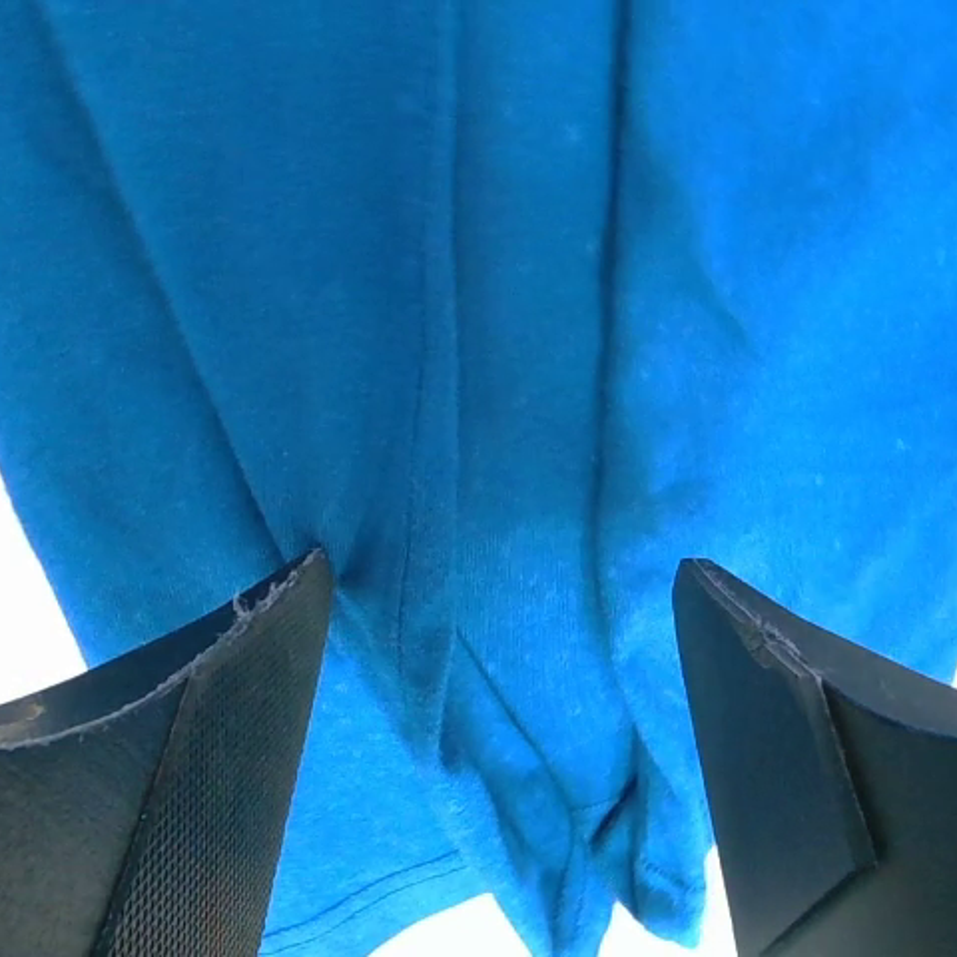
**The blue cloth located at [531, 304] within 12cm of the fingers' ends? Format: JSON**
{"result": true}

